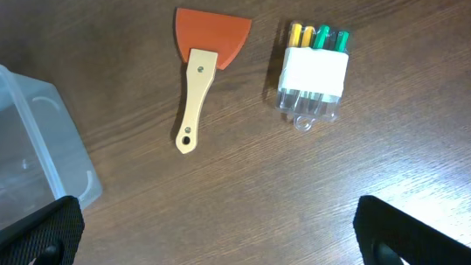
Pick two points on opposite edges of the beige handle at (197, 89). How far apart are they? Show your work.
True size ≈ 12.7 cm
Opposite edges: (186, 152), (204, 50)
Size in pixels = √((204 − 186)² + (152 − 50)²) = 104 px
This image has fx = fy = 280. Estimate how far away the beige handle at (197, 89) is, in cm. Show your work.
Depth = focal length × true size ÷ size in pixels = 280 × 12.7 ÷ 104 = 34.2 cm
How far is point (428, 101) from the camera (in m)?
0.335
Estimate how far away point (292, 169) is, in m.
0.346
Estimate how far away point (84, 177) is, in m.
0.340
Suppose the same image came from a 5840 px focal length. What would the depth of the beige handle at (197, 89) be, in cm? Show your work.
Depth = focal length × true size ÷ size in pixels = 5840 × 12.7 ÷ 104 = 713.2 cm
